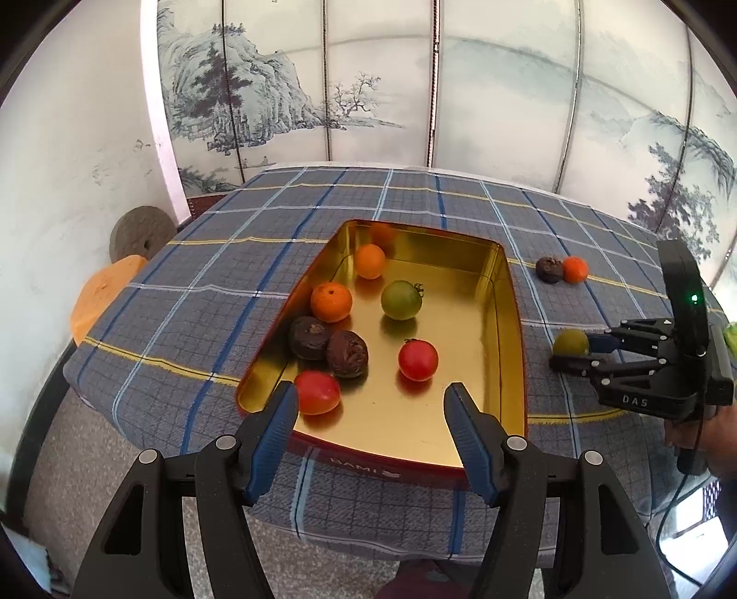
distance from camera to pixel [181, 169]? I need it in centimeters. about 125.6 centimeters
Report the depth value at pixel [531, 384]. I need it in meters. about 0.209 meters
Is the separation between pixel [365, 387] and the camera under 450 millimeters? yes
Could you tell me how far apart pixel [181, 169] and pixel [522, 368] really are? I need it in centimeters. about 186.0 centimeters
